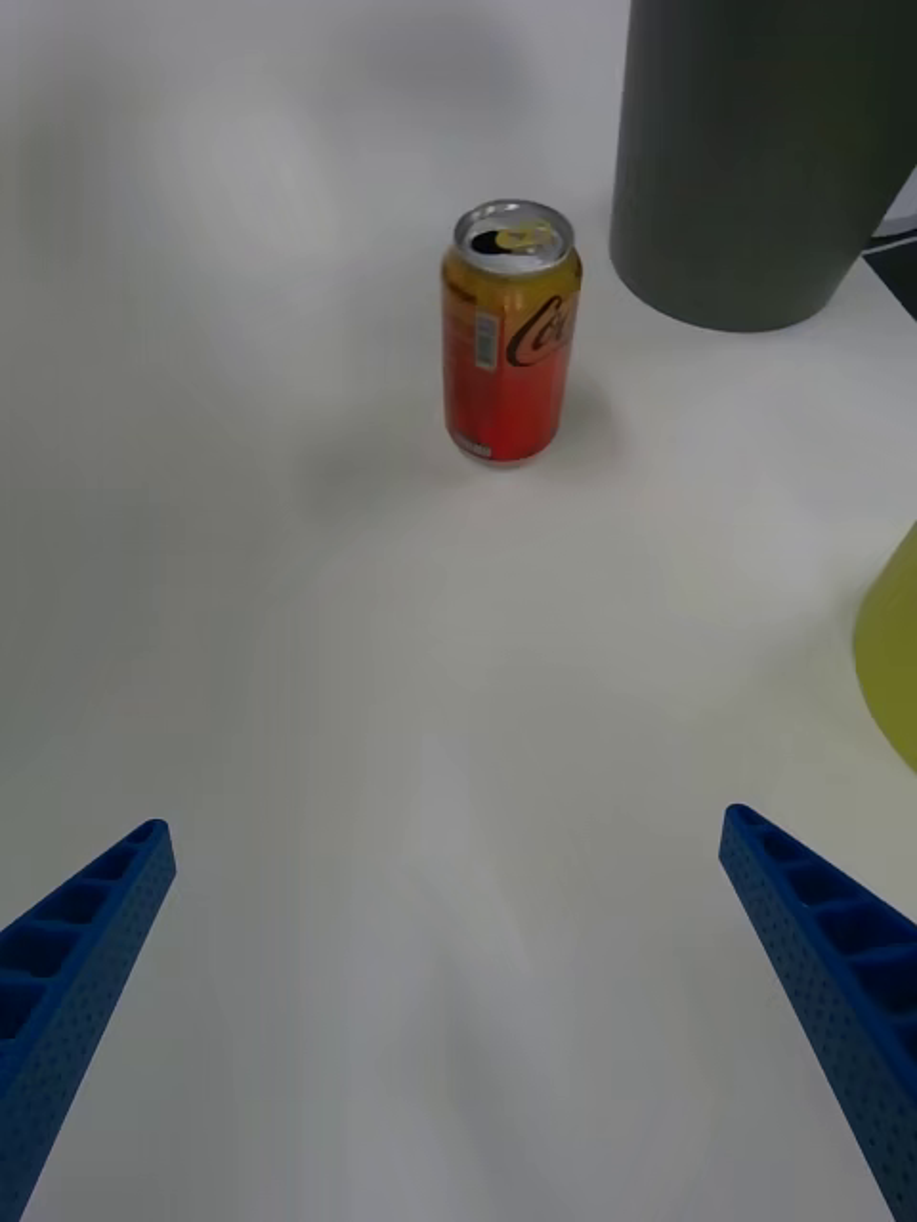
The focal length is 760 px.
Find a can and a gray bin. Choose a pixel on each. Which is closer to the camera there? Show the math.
Can: at (512, 333), depth ≈ 34.0 cm
Gray bin: at (767, 155), depth ≈ 38.0 cm
Compare the depths: 34.0 < 38.0
Answer: can
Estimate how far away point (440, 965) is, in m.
0.29
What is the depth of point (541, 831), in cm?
32.3
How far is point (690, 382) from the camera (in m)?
0.46
